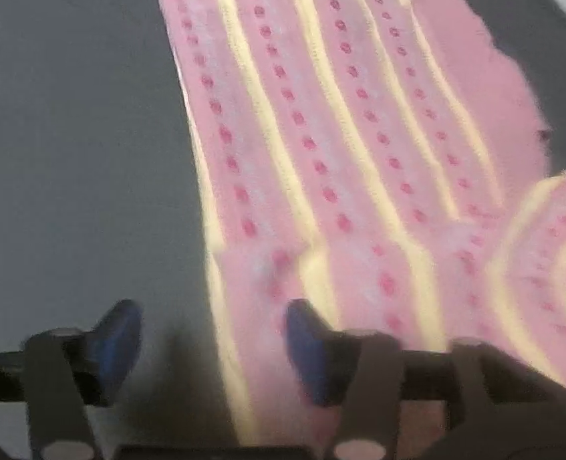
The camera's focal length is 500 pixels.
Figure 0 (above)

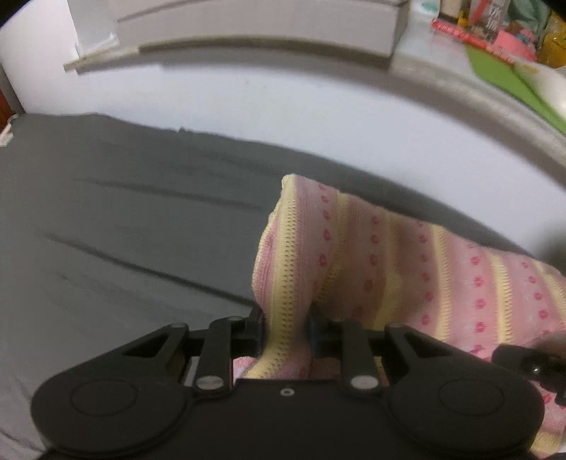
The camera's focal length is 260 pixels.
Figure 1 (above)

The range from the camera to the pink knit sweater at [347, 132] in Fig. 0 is 27.4 cm.
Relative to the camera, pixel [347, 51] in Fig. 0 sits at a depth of 29.8 cm.
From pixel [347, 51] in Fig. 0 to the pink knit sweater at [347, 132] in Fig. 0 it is 6.2 cm.
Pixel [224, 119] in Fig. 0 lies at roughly 24.8 cm from the camera.
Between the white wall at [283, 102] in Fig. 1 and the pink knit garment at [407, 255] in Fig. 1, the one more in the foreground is the pink knit garment.
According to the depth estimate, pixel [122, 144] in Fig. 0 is 23.5 cm from the camera.
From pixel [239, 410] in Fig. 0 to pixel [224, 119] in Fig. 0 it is 14.2 cm.
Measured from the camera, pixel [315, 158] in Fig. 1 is 29.0 cm away.
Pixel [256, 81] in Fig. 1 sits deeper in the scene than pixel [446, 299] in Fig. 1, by 9.2 cm.
